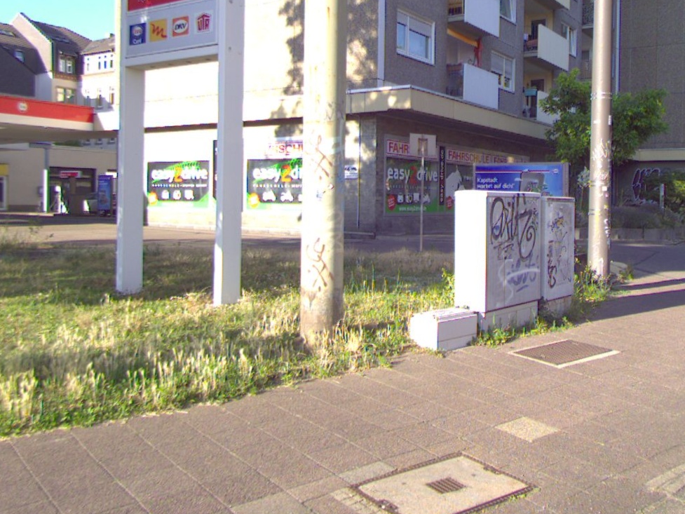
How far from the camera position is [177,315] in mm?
6713

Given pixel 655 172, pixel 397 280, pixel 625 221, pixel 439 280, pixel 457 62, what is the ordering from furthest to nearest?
pixel 655 172, pixel 457 62, pixel 625 221, pixel 397 280, pixel 439 280

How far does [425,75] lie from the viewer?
2215 centimetres

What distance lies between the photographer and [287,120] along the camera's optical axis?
73.2ft

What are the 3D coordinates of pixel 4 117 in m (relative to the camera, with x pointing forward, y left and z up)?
(25.39, 11.66, 4.73)

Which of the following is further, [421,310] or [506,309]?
[421,310]

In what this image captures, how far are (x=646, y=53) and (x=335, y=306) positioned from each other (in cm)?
3791

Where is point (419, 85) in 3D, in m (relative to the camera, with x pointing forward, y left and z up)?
(19.18, -2.19, 4.65)

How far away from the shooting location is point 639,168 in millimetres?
39145

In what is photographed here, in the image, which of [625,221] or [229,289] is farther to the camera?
[625,221]

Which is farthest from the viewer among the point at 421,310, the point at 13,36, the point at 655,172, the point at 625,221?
the point at 13,36

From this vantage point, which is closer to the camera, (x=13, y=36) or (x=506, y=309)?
(x=506, y=309)

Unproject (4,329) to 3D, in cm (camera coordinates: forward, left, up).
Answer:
(627, 282, -57)

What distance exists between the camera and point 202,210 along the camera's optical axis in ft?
81.9

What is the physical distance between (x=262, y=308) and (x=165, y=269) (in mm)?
3446

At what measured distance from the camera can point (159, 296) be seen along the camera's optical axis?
805cm

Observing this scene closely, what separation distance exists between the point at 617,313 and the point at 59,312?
5.98 metres

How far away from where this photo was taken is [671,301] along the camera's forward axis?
898 centimetres

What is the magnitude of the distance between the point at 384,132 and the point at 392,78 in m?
1.68

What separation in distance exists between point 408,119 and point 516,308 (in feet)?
49.9

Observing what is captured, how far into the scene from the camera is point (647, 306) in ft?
28.0

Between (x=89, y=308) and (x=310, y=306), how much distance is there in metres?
2.65

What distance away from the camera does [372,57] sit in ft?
65.9
